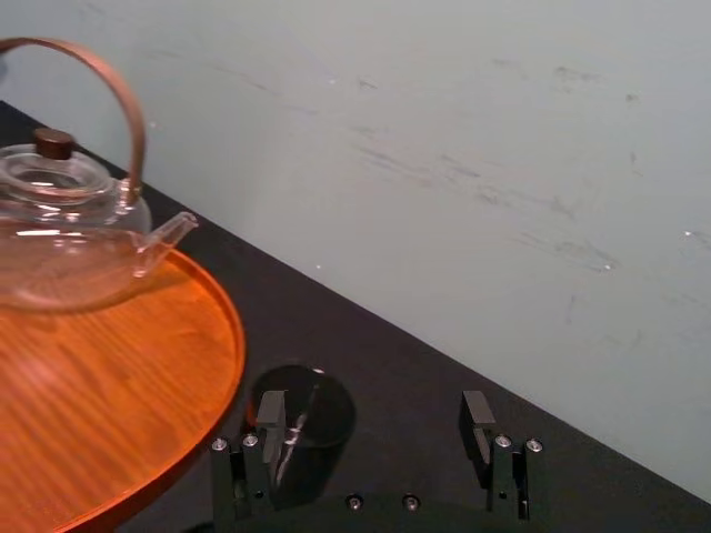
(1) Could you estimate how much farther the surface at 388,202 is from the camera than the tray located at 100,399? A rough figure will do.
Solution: 183 mm
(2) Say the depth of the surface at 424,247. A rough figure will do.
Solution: 459 mm
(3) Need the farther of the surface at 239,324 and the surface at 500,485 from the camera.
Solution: The surface at 239,324
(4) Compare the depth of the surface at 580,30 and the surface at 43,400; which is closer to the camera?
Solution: The surface at 43,400
